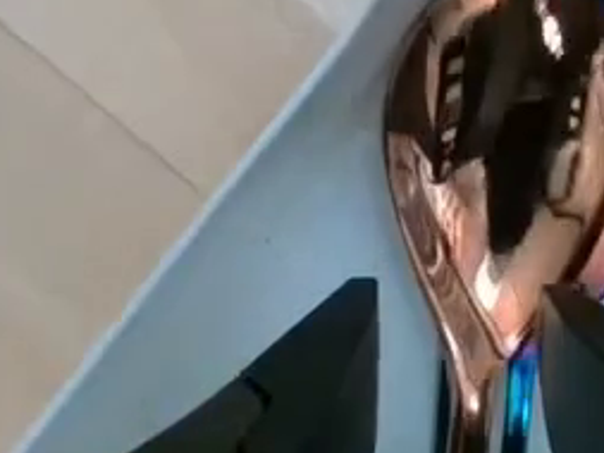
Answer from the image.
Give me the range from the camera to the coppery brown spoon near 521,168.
Estimated at 13.6cm.
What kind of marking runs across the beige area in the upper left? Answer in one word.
Line
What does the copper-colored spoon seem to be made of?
It seems to be made of metal.
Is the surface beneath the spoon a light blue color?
Yes, it is light blue.
